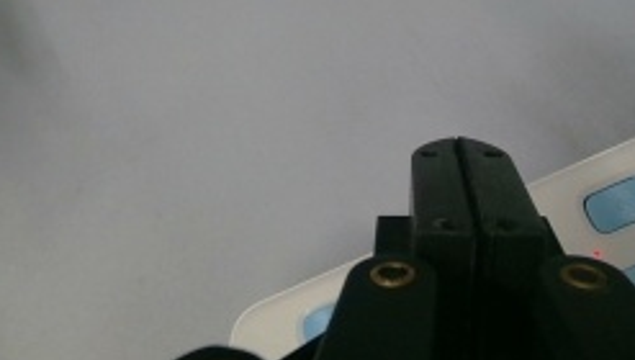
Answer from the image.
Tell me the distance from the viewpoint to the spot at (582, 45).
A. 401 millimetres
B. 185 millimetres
B. 185 millimetres
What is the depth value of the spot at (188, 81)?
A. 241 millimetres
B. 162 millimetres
A. 241 millimetres
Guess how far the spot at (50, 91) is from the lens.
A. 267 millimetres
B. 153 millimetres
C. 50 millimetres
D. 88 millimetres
A. 267 millimetres
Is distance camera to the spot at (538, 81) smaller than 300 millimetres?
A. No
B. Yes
B. Yes
